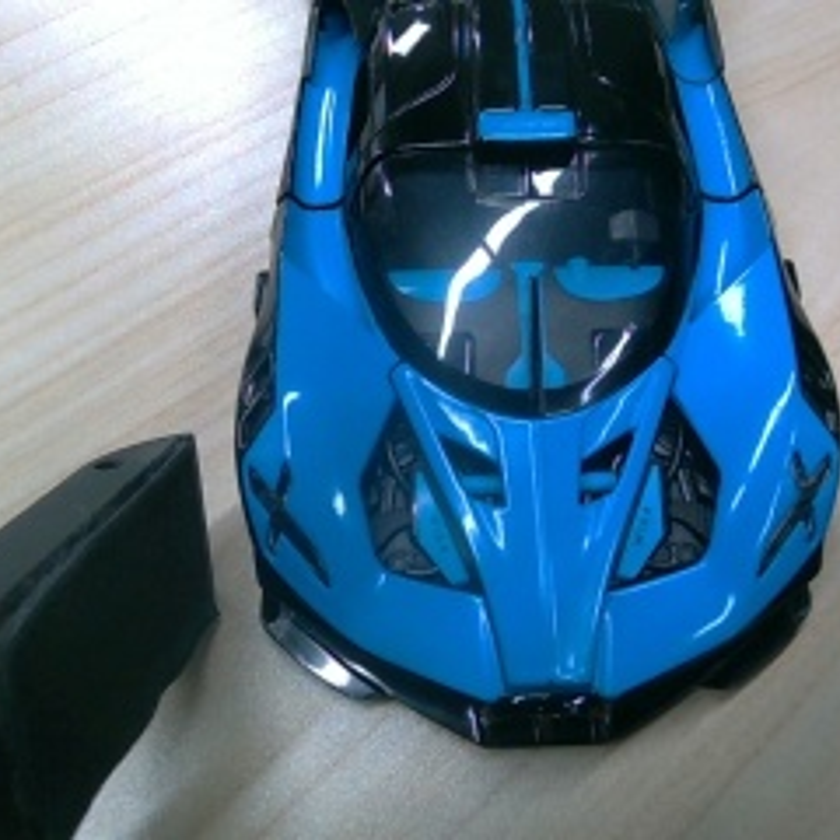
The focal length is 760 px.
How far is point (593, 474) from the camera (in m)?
0.081
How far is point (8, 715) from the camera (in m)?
0.054
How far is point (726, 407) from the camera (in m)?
0.084
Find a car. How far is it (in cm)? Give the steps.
Location: (537, 404)
Edge pixels: (246, 372), (827, 372)
Span in the image = 827 - 246 = 581 px
Physical span ≈ 6.5 cm
Distance = focal length * physical span / span in the image = 760 * 6.5 / 581 = 8.5 cm
